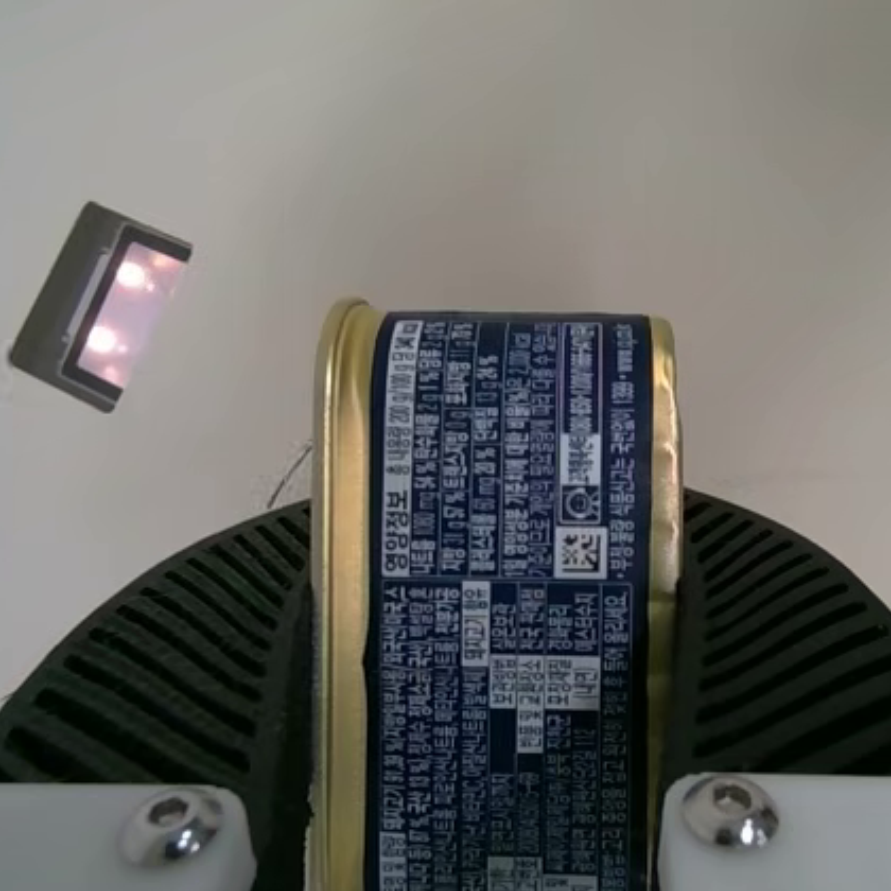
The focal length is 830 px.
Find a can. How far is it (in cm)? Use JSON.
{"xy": [497, 497], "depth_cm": 10.6}
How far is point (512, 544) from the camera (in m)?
0.105
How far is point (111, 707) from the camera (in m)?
0.086
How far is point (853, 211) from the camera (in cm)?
22.6
